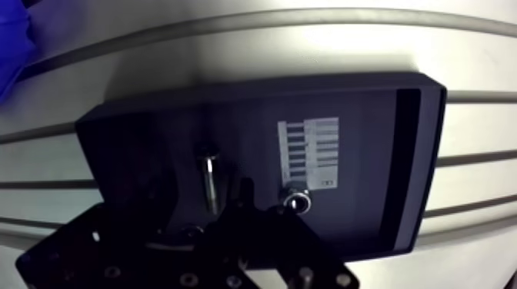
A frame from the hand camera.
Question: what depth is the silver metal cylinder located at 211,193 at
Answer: Approximately 7.2 in.

